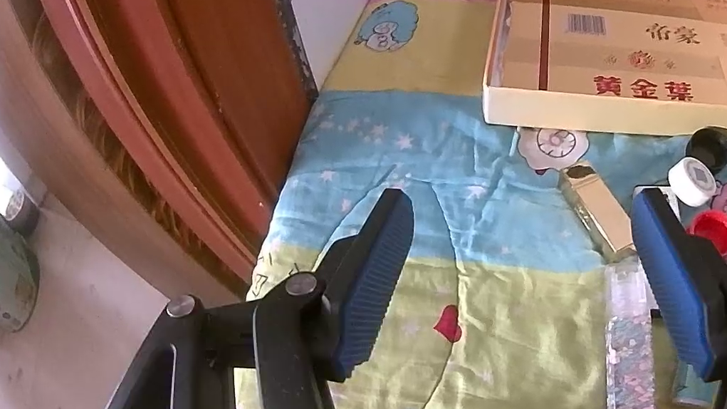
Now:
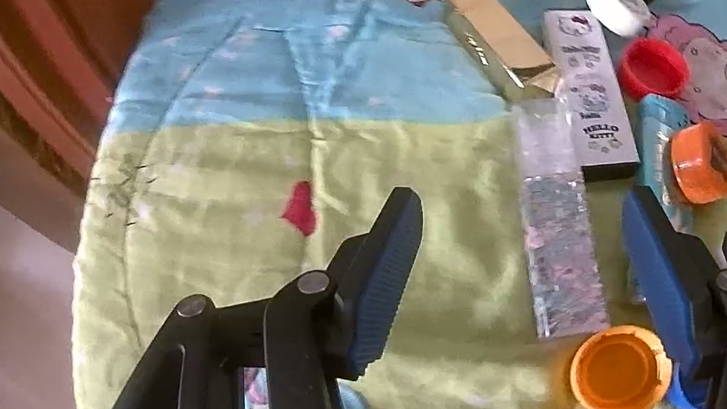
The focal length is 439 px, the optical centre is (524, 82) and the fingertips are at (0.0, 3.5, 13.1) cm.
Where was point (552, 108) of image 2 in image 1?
[635, 268]
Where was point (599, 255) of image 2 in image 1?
[655, 370]
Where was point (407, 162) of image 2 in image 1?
[528, 298]
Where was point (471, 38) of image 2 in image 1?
[579, 207]
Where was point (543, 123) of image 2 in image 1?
[628, 279]
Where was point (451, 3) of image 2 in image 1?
[564, 176]
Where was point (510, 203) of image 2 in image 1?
[598, 330]
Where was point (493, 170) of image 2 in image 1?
[588, 307]
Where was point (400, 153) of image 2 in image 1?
[524, 291]
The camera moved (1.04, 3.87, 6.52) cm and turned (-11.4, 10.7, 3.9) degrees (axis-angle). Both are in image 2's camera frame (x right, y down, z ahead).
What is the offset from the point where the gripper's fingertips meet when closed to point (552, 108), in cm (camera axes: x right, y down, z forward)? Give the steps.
In image 1: (635, 268)
Lens distortion: too large to triangulate
Estimated depth: about 15.6 cm
Right of the camera = (x - centre x) * depth / focal length = (552 - 524) * 15.6 / 439 = 1.0 cm
Down from the camera = (y - centre y) * depth / focal length = (108 - 82) * 15.6 / 439 = 0.9 cm
Offset = (right, down, depth) - fingertips = (1.0, 0.9, 15.6) - (0.0, 3.5, 13.1) = (1.0, -2.6, 2.5) cm
Between the fingers? no
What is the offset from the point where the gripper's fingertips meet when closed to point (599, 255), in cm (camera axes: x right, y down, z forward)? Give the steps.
In image 1: (655, 370)
Lens distortion: too large to triangulate
Estimated depth: about 13.8 cm
Right of the camera: about 2.5 cm
Down from the camera: about 5.8 cm
Offset = (right, down, depth) - fingertips = (2.5, 5.8, 13.8) - (0.0, 3.5, 13.1) = (2.5, 2.3, 0.7) cm
Between the fingers? no
